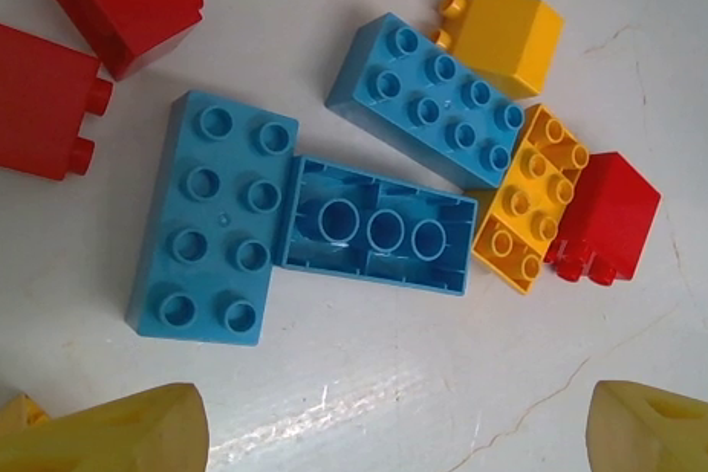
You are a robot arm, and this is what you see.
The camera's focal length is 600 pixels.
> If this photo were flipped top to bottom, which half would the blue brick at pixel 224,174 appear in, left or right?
Left.
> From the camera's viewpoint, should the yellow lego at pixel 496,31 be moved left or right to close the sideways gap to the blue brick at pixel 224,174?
Left.
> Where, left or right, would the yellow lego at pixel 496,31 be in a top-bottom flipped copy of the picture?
Right.
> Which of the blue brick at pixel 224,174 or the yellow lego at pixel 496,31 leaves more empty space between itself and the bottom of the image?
The yellow lego.
